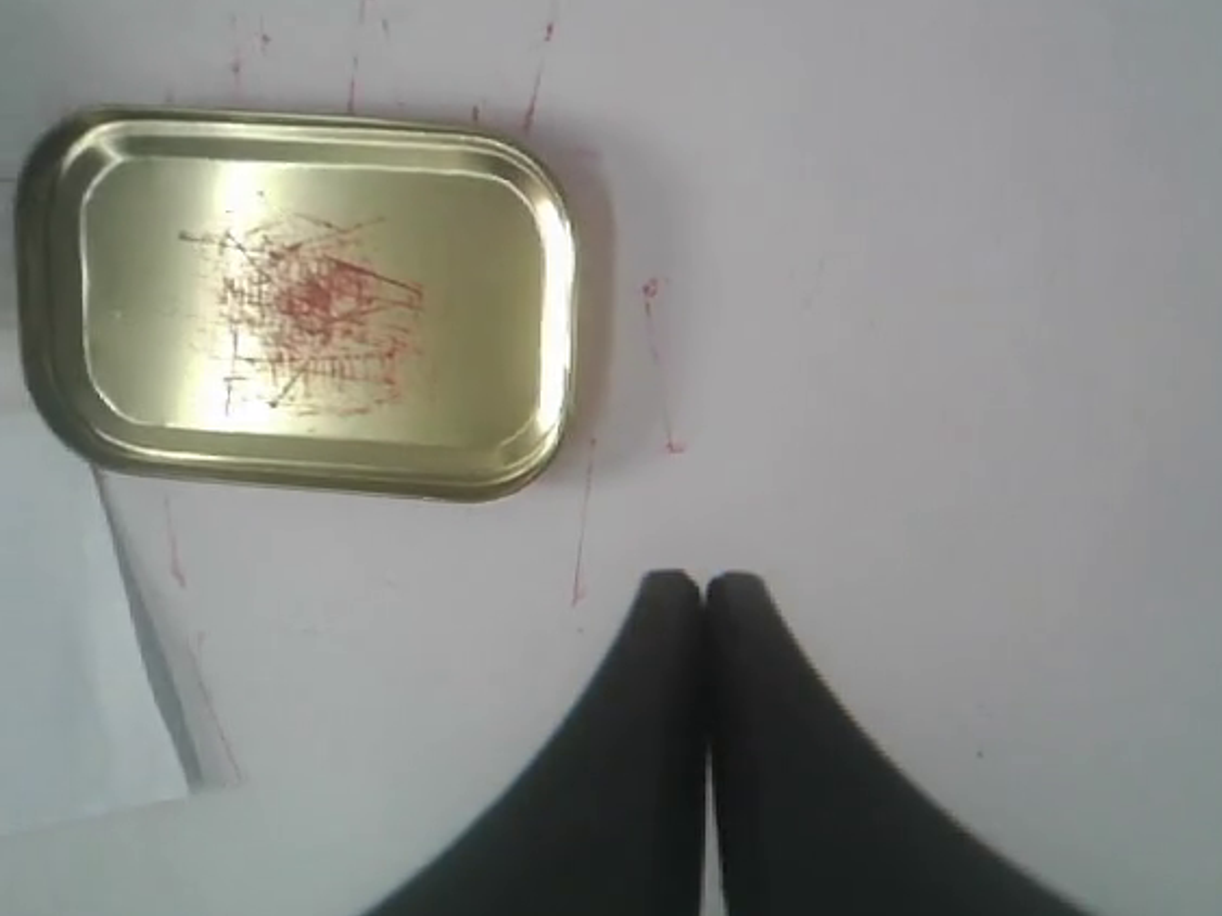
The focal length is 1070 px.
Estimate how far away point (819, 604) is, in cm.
25.8
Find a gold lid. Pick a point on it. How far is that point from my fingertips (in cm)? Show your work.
Where the fingertips would meet: pixel (687, 694), depth ≈ 12.0 cm
Gold lid: pixel (304, 298), depth ≈ 26.4 cm
Forward = object depth − fingertip depth = 26.4 − 12.0 = 14.4 cm
Right of the fingertips ≈ -9.4 cm
Down from the fingertips ≈ -5.9 cm
Distance = √(forward² + right² + down²) = √(14.4² + (-9.4)² + (-5.9)²) = 18.2 cm
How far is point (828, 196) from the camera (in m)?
0.248
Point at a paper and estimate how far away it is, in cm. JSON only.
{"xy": [68, 658], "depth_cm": 28.5}
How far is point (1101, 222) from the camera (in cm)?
24.0
